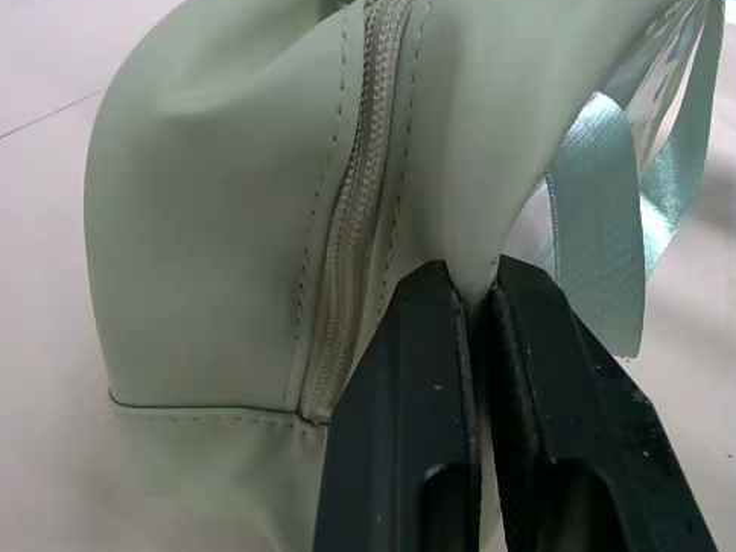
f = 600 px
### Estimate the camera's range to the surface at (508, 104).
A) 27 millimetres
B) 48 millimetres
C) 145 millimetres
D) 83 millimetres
D

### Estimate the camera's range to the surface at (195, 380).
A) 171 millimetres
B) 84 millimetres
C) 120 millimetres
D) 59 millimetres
C

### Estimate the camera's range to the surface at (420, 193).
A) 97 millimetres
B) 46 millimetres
A

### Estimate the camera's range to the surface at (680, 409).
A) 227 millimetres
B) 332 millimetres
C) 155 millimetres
A

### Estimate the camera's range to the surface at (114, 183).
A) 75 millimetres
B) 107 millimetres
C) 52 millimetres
B

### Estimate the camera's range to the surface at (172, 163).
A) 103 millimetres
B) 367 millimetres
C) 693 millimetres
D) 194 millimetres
A

